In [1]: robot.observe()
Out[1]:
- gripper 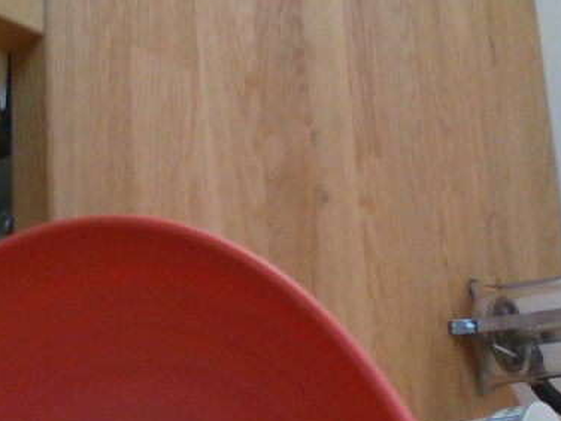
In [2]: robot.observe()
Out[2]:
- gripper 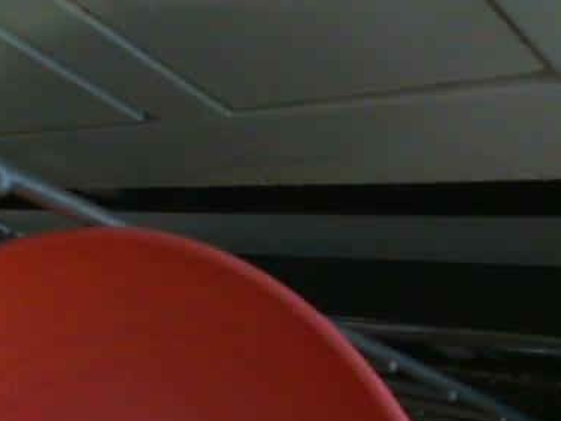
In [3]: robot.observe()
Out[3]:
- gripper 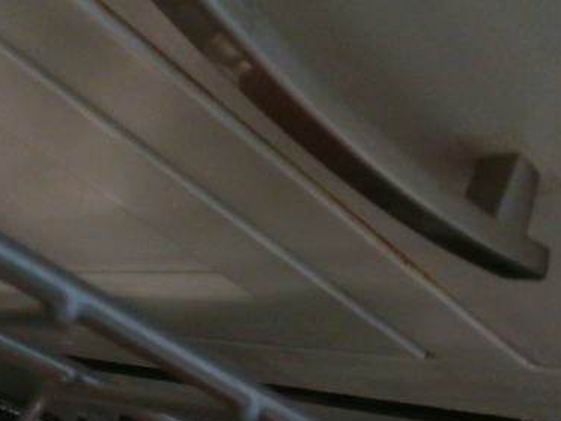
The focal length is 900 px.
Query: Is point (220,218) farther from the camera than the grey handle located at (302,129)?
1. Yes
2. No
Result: 1. Yes
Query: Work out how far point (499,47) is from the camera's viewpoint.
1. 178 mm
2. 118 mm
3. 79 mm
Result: 1. 178 mm
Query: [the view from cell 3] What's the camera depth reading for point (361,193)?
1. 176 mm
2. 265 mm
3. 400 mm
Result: 1. 176 mm
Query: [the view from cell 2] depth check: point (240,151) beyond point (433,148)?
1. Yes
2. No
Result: 1. Yes
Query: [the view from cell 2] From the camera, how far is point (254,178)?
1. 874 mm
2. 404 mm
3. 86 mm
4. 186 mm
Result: 2. 404 mm
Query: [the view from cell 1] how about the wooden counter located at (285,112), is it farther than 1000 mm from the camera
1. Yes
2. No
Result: 2. No
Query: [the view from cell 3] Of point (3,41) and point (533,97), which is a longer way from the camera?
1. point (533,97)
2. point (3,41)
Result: 2. point (3,41)
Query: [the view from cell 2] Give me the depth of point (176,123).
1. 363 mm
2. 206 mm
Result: 1. 363 mm
